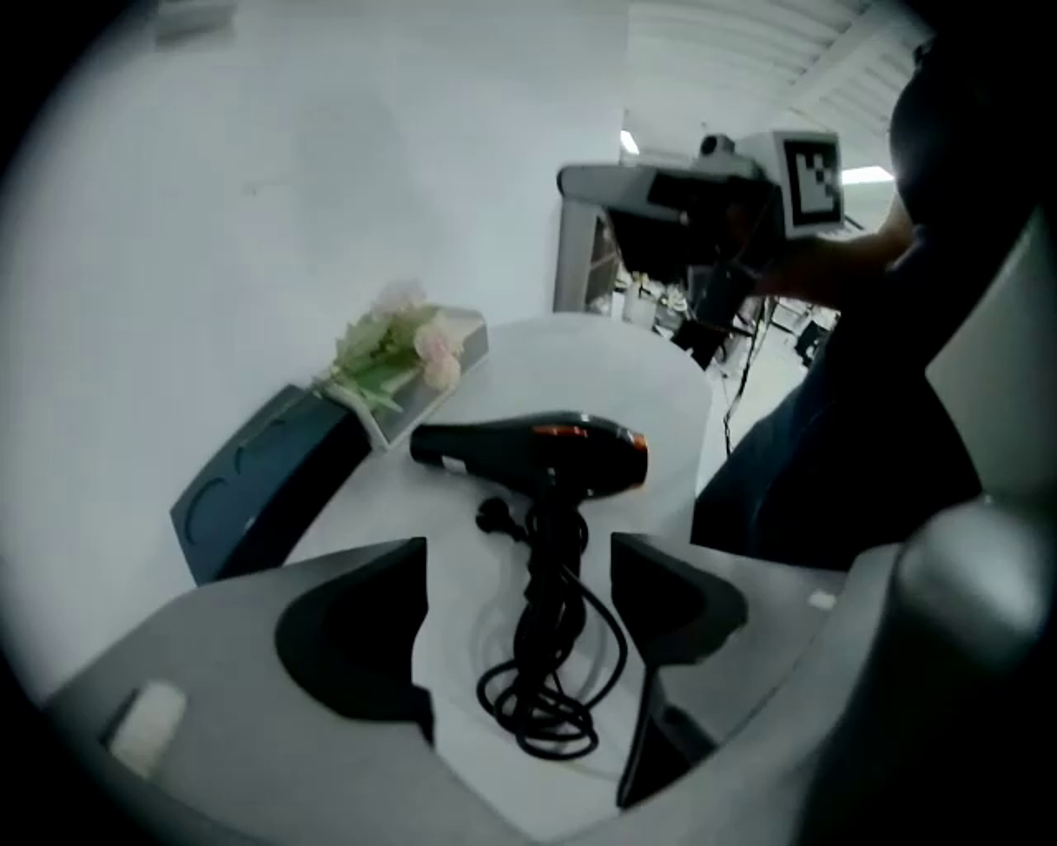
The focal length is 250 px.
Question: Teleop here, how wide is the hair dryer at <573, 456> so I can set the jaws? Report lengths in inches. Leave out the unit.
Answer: 2.9

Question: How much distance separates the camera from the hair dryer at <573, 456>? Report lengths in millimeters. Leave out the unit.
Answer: 218

